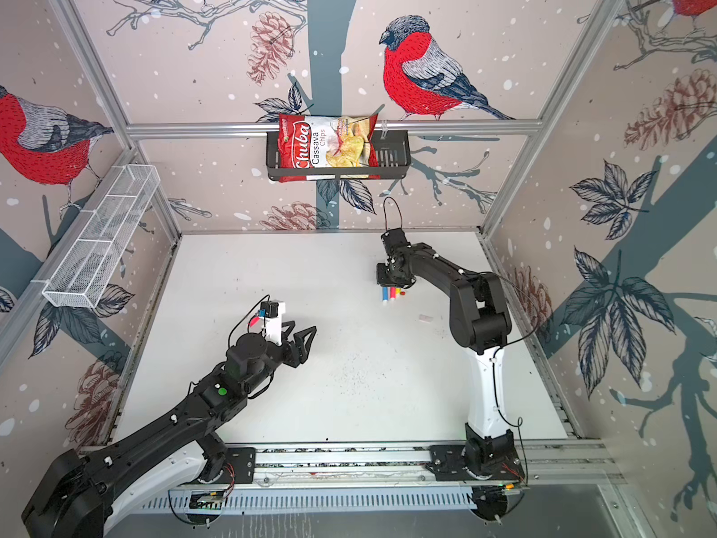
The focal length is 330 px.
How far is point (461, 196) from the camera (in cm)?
116.7
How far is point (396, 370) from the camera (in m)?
0.89
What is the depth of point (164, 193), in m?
1.14
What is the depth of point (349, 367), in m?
0.90
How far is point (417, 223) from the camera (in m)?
1.27
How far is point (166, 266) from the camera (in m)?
1.20
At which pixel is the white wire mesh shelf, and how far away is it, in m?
(113, 215), 0.847 m
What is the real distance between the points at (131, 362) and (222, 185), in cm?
62.8
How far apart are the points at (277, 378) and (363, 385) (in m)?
0.23
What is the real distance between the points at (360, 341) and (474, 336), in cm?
40.0
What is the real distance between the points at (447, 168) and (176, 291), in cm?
99.3
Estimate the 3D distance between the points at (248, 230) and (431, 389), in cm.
83.7
